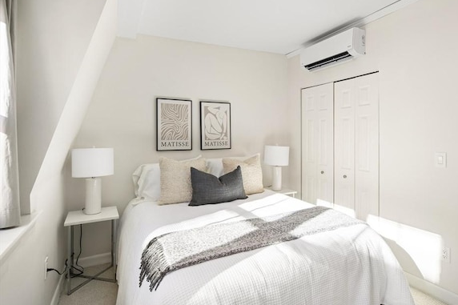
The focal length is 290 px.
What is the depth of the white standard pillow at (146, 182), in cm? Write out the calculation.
Edges: (148, 163), (148, 200)
True span ≈ 38.1 cm
Span in pixels = 200 − 163 = 37 px
Depth = focal length × true span ÷ span in pixels = 290 × 38.1 ÷ 37 = 298.6 cm
